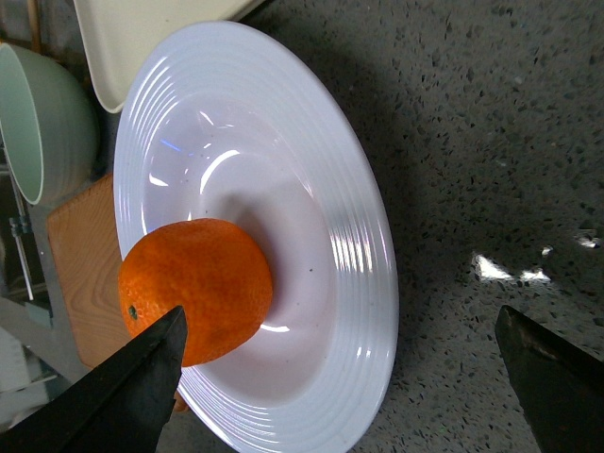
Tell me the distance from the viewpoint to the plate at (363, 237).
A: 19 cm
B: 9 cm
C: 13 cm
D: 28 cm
C
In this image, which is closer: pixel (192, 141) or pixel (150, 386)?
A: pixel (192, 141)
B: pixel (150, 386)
B
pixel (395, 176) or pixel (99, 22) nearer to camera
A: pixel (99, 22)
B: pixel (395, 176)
B
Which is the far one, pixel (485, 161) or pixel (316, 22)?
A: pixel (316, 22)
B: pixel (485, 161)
A
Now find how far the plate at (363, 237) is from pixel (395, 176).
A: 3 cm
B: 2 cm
A
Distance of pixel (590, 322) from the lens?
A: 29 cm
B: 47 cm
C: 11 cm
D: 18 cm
C
